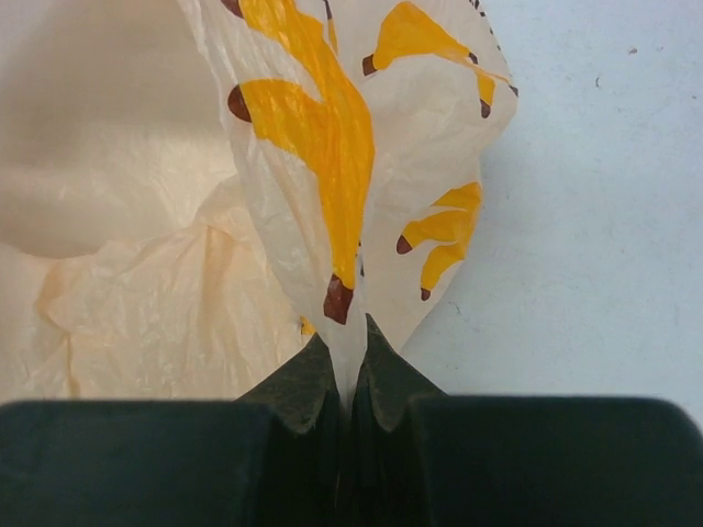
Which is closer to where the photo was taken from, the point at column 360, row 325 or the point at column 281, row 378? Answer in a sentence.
Measured from the camera, the closer of the point at column 360, row 325 and the point at column 281, row 378 is the point at column 281, row 378.
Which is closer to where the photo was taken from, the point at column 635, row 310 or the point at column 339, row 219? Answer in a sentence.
Measured from the camera, the closer of the point at column 635, row 310 and the point at column 339, row 219 is the point at column 339, row 219.
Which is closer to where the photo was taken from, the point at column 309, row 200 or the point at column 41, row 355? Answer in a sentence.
Measured from the camera, the closer of the point at column 309, row 200 and the point at column 41, row 355 is the point at column 309, row 200.
